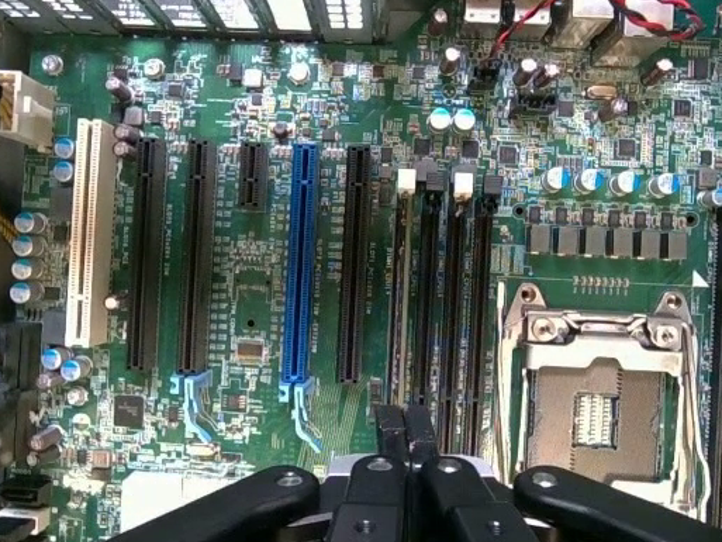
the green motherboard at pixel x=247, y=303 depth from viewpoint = 8.6 inches
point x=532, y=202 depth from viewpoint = 8.4 inches
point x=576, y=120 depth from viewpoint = 8.4 inches
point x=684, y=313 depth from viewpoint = 8.3 inches
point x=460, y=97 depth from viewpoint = 8.5 inches
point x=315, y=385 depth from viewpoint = 8.5 inches
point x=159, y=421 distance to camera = 8.6 inches
